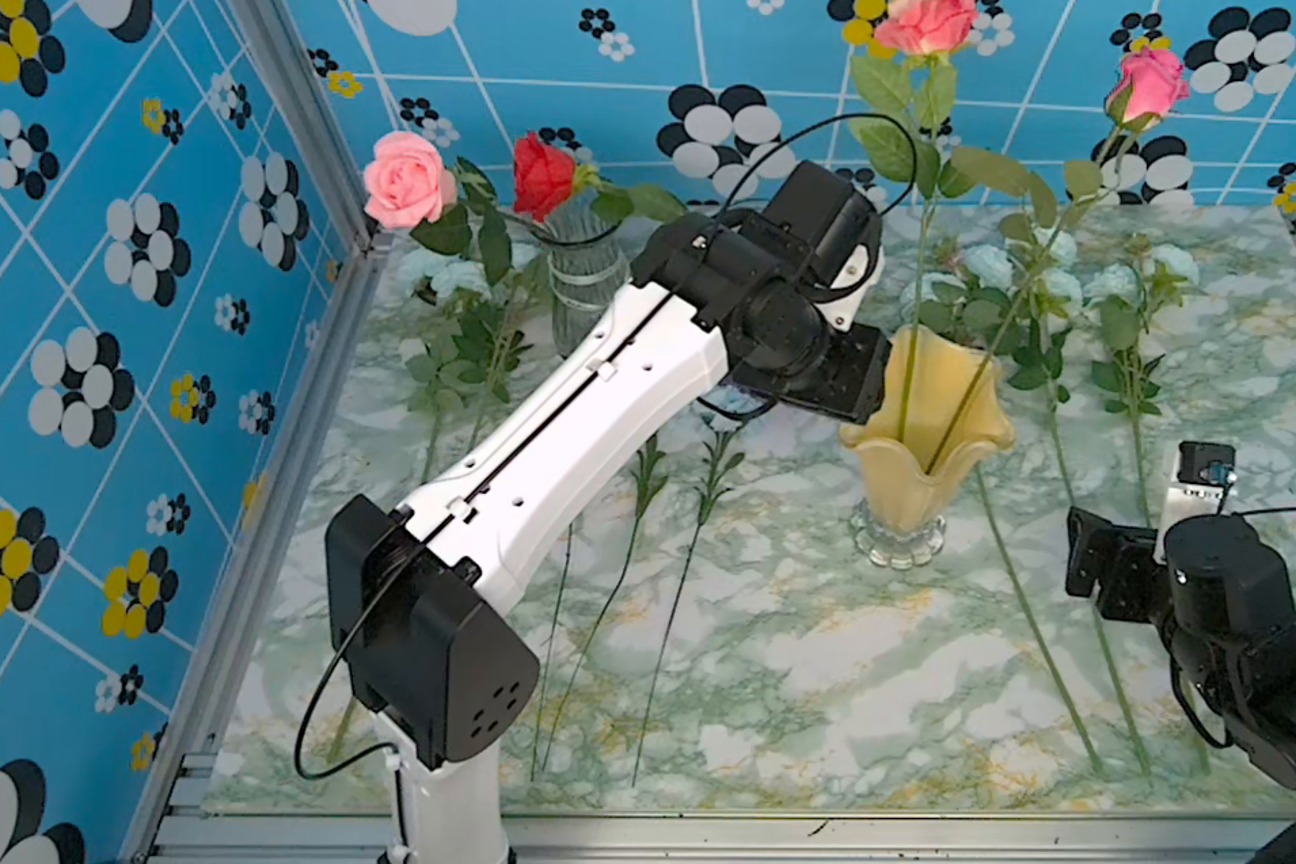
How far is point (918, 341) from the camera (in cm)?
84.5
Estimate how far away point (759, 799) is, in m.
0.820
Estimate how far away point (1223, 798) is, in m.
0.815
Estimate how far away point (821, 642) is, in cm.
90.3
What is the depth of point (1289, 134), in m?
1.170
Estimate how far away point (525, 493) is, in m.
0.481
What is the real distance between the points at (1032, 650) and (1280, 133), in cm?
68.3
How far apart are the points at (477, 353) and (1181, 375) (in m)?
0.760
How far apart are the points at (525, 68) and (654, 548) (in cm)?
54.0
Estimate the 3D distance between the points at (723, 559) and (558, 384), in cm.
49.0
